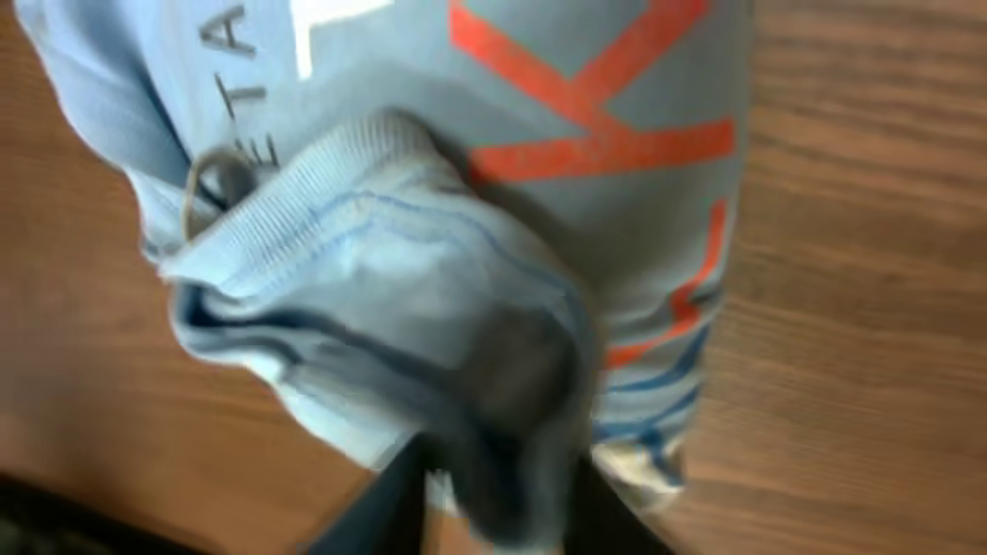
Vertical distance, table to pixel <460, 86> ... 49 millimeters
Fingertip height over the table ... 94 millimeters
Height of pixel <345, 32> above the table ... 50 millimeters
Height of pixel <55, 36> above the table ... 43 millimeters
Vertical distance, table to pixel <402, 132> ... 56 millimeters
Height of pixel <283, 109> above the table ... 52 millimeters
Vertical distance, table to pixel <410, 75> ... 50 millimeters
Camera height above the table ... 159 millimeters
